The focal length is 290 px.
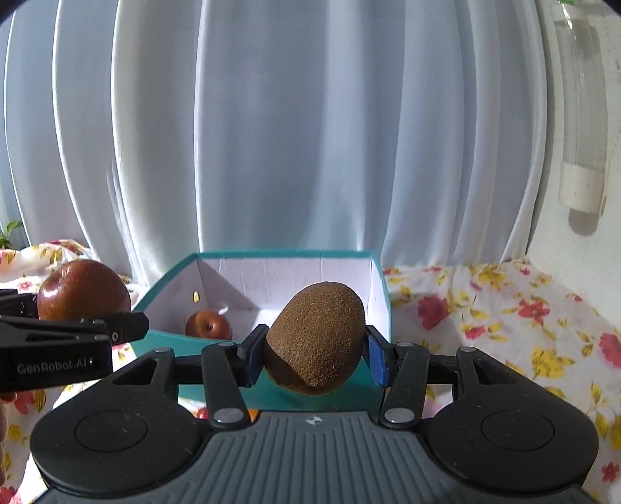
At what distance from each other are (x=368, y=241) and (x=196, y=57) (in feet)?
1.472

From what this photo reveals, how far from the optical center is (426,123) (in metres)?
0.435

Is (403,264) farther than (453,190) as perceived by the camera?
Yes

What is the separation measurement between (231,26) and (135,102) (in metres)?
0.200

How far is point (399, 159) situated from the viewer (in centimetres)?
47.0

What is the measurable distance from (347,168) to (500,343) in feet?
1.233

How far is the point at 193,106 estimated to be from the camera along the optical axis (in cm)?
40.8

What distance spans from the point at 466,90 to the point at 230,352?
21.60 inches

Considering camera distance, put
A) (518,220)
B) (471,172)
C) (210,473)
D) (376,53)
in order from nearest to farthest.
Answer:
(210,473) < (376,53) < (471,172) < (518,220)

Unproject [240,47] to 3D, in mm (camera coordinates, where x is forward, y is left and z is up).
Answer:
(356, 117, 340)

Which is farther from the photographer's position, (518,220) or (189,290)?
(518,220)

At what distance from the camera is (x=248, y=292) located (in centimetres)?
46.3

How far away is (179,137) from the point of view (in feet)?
1.394

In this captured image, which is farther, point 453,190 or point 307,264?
point 453,190

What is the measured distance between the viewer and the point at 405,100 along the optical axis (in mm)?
420

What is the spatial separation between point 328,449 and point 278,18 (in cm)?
52.7

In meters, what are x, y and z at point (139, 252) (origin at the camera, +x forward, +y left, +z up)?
(0.495, 0.342, 0.019)

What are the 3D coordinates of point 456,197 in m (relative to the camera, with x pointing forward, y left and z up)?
(0.498, -0.273, 0.124)

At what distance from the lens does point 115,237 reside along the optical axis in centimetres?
50.2

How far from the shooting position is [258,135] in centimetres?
43.5

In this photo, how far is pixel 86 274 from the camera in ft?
0.430

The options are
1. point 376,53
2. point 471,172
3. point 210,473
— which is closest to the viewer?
point 210,473

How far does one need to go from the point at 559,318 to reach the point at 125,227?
0.846 meters
